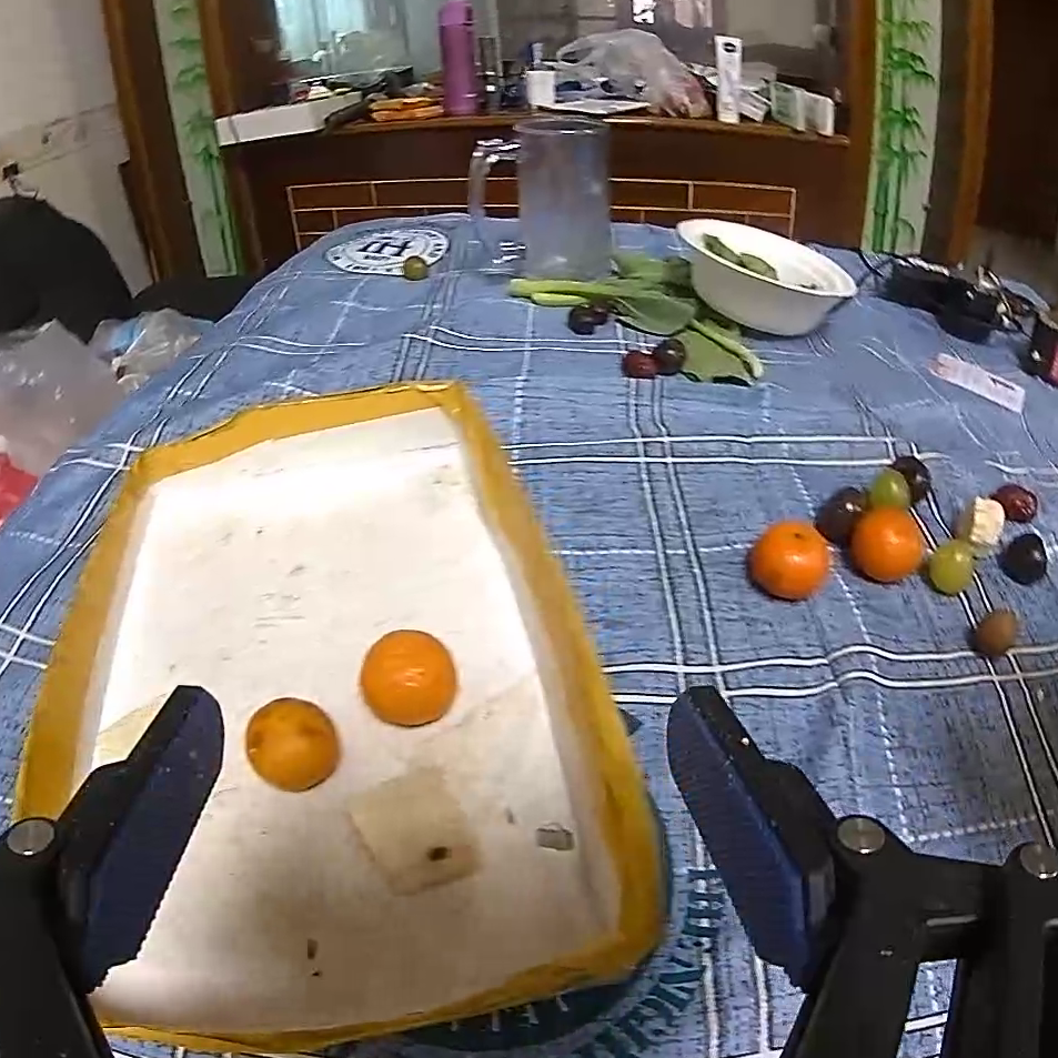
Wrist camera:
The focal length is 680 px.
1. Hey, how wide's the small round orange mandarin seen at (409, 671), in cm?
Approximately 3.4 cm.
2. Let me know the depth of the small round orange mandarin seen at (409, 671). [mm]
Approximately 232 mm.
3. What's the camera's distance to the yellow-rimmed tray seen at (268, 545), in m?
0.330 m from the camera.
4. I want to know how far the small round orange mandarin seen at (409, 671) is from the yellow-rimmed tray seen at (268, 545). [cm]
Roughly 12.9 cm.
